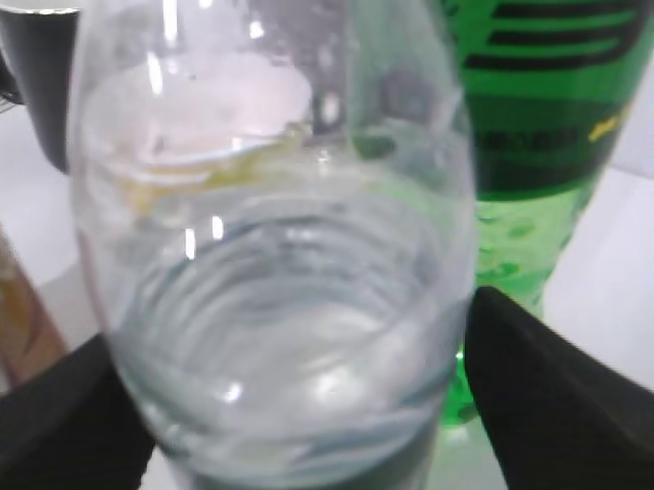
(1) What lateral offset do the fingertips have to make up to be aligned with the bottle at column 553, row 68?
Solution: right by 3.9 cm
